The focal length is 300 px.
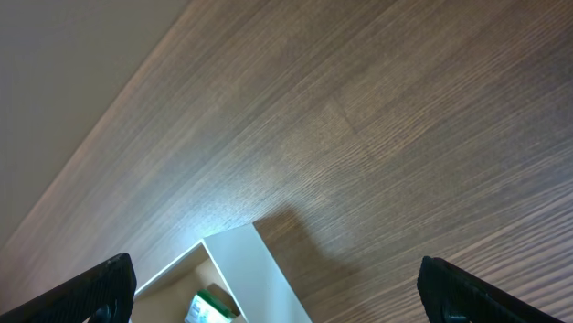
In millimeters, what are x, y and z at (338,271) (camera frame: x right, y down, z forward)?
(64, 134, 362)

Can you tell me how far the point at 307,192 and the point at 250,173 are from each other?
89 mm

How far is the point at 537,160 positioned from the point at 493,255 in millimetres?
101

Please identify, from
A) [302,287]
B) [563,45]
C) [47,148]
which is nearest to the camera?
[563,45]

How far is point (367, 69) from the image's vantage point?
1.151 feet

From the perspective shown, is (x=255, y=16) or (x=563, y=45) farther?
(x=255, y=16)

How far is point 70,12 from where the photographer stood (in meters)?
0.392

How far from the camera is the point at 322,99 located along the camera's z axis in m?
0.375

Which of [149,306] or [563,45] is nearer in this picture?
[563,45]

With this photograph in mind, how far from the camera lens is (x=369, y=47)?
13.80 inches

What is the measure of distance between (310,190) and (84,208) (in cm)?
48.5

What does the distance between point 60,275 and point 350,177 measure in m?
0.653

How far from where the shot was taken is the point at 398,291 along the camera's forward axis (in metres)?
0.332

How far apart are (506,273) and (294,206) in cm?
23.4

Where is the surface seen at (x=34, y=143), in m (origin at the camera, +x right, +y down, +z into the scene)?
(-0.464, -0.034, 0.537)

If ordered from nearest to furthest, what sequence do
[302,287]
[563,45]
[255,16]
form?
[563,45] → [302,287] → [255,16]

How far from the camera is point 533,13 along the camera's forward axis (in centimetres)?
28.4

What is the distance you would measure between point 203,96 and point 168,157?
119 millimetres

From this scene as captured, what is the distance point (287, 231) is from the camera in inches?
15.46

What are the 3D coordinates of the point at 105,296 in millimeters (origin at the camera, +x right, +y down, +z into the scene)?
(-48, 36, 78)

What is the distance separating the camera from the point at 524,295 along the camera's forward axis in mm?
284

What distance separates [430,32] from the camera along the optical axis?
0.322 meters
